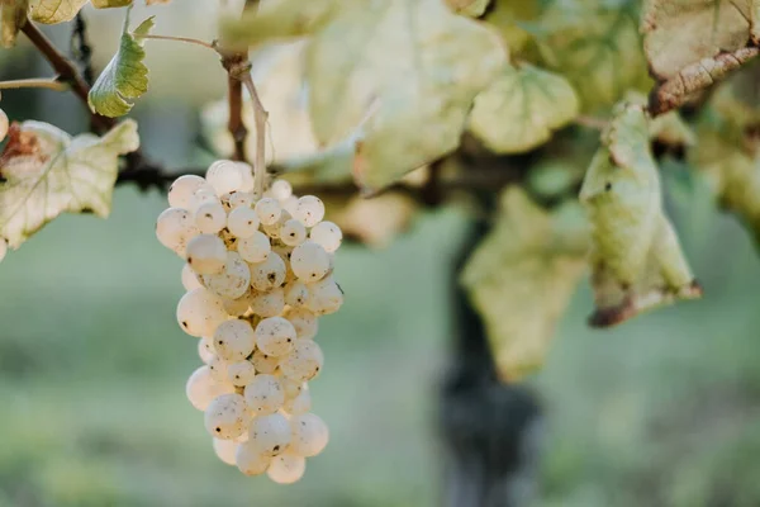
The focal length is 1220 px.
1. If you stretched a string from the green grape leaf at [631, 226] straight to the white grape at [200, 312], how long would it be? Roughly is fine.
6 inches
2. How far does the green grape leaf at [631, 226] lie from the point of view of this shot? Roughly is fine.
17 inches
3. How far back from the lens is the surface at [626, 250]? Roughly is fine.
17 inches
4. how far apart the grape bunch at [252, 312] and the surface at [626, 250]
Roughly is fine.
5 inches
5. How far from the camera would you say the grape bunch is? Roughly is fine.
17 inches
